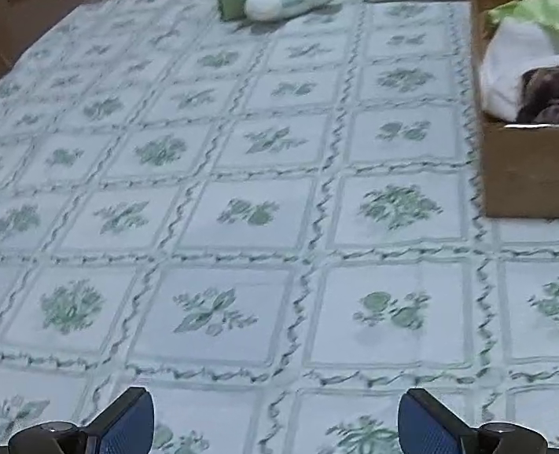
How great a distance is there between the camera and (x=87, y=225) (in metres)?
0.424

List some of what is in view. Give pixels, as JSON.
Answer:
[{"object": "green cloth", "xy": [532, 10]}]

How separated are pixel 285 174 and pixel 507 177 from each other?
159mm

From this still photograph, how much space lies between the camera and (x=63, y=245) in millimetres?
412

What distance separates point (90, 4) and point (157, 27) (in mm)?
239

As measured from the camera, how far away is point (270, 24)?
0.660 m

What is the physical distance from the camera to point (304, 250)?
13.98 inches

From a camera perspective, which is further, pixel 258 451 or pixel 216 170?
pixel 216 170

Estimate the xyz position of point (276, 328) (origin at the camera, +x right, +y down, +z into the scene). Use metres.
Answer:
(-0.002, 0.054, 0.312)

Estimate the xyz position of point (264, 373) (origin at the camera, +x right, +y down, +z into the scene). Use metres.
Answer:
(-0.008, 0.074, 0.291)

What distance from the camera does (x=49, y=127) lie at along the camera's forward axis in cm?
56.8

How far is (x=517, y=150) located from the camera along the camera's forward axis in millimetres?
309

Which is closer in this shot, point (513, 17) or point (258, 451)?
point (258, 451)

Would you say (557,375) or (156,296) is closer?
(557,375)

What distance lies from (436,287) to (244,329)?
0.351 feet

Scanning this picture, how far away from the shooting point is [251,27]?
66.8cm

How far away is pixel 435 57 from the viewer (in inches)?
20.11

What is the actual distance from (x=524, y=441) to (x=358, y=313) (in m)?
0.217
